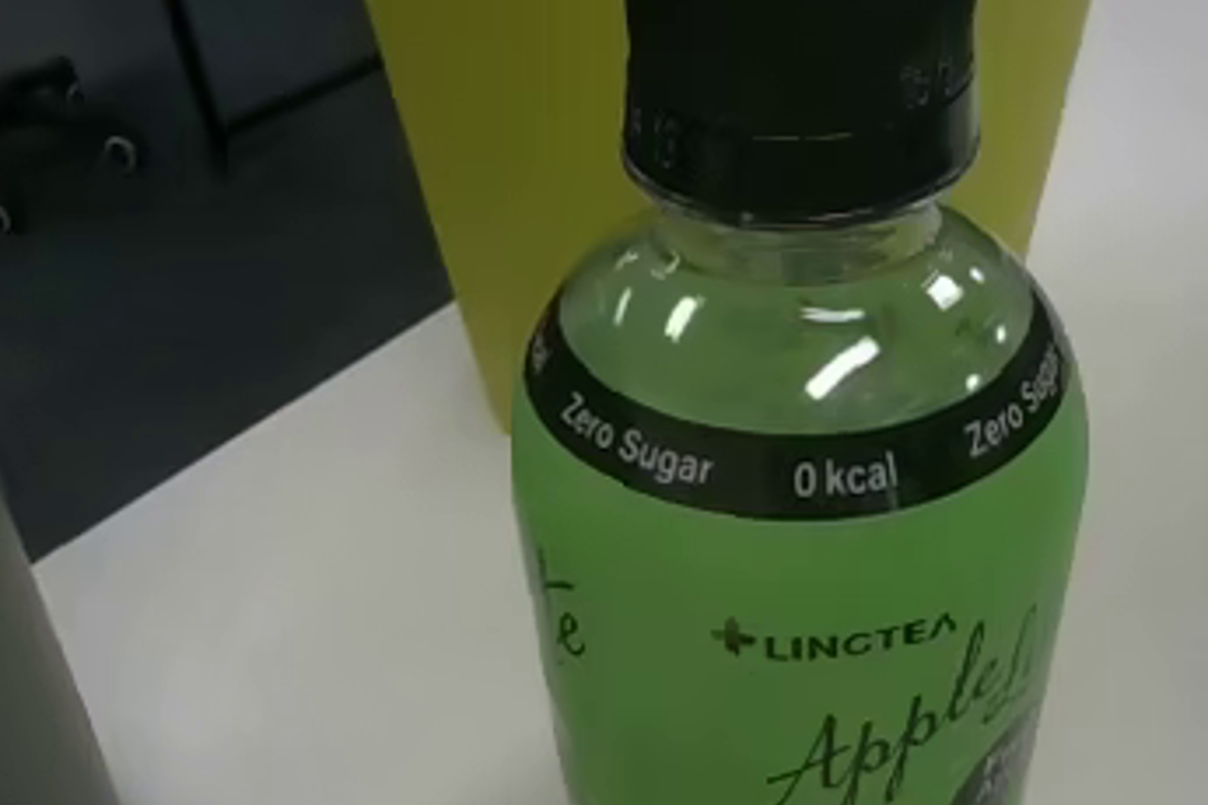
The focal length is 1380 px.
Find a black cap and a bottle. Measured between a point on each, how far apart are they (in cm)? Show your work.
Black cap: pixel (768, 29), depth ~ 10.7 cm
Bottle: pixel (800, 512), depth ~ 12.4 cm
Gap across the image ~ 3.7 cm
Depth gap = 12.4 - 10.7 = 1.7 cm
Distance = sqrt(gap across the image**2 + depth gap**2) = sqrt(3.7**2 + 1.7**2) = 4.1 cm
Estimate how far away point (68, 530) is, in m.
1.482
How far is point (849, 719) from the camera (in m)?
0.138
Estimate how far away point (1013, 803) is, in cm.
17.2
